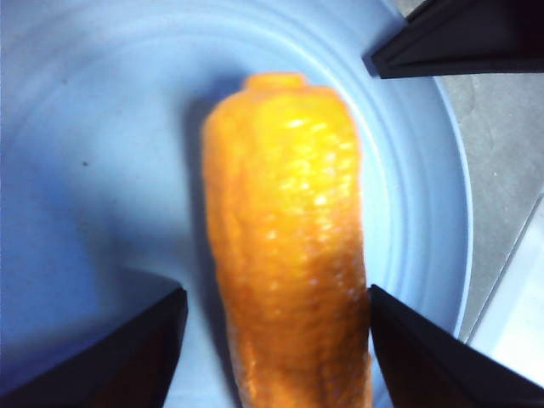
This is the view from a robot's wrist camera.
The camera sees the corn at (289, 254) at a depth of 10.4 cm.
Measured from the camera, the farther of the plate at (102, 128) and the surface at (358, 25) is the surface at (358, 25).
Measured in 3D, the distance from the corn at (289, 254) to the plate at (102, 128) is 8.0 cm.
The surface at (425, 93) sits 17.9 cm from the camera.
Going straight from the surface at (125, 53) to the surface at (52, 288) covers 8.3 cm.
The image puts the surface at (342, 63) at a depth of 16.6 cm.
